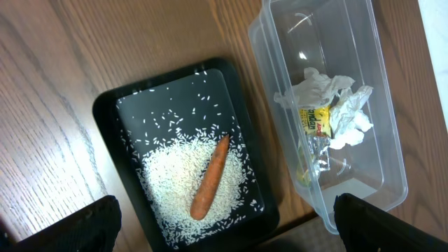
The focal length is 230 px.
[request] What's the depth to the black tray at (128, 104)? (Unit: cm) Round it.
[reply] 32 cm
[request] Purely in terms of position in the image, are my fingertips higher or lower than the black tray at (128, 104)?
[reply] lower
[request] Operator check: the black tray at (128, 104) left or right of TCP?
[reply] left
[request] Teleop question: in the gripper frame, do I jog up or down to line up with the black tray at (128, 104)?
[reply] down
